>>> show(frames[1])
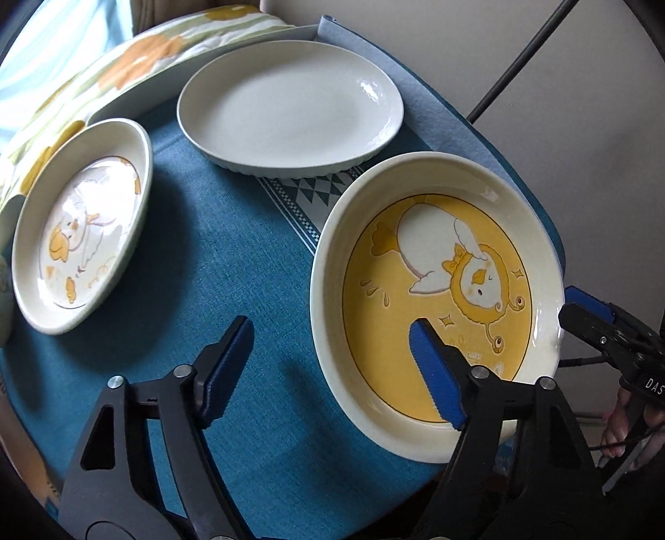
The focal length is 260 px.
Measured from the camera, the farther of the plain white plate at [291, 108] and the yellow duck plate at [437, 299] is the plain white plate.
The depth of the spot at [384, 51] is seventeen centimetres.
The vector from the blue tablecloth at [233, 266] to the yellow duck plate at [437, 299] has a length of twelve centimetres.
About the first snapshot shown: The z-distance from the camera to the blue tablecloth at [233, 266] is fourteen centimetres.
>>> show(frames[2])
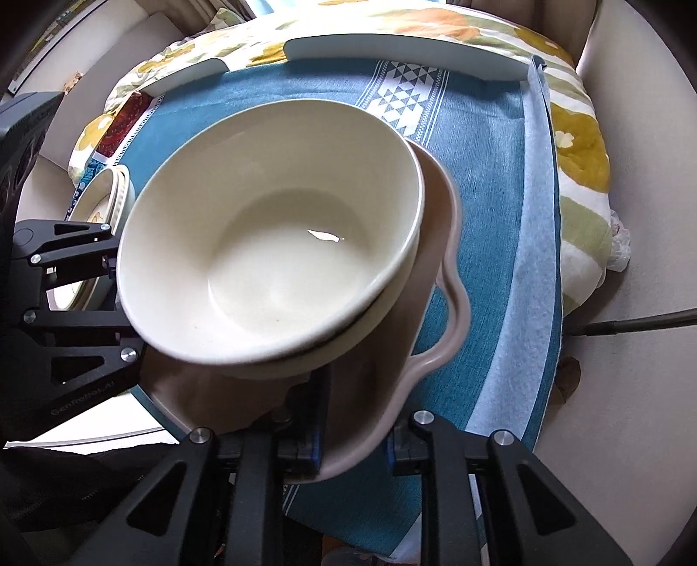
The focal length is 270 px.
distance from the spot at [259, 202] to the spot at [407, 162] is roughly eight centimetres
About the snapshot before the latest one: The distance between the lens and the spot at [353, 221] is fourteen centimetres.
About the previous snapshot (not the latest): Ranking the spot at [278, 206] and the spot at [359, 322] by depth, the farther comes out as the spot at [278, 206].
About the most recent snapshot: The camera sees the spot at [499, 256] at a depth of fourteen centimetres.
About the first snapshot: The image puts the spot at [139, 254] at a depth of thirteen centimetres.
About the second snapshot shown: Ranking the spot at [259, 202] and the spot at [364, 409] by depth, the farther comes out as the spot at [259, 202].
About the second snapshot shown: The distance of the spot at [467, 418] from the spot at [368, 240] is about eleven centimetres.
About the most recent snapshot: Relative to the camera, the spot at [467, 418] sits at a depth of thirteen centimetres.
